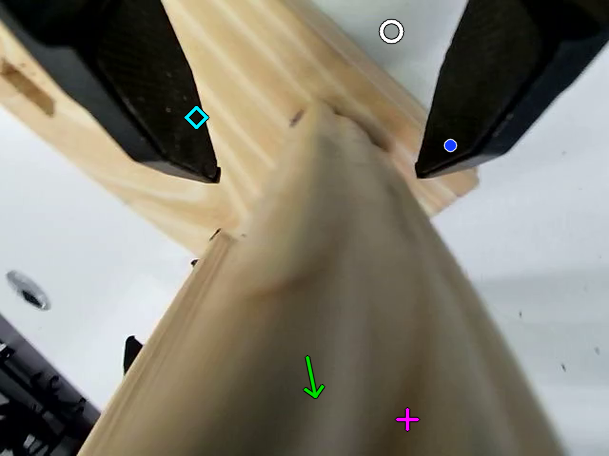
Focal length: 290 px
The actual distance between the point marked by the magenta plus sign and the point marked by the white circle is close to 13.5cm.
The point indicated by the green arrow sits 4.4cm from the camera.
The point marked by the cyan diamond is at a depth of 8.5cm.
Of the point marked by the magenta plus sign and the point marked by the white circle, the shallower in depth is the point marked by the magenta plus sign.
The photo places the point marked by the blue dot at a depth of 7.8cm.
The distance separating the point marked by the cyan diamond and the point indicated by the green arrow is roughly 7.7cm.
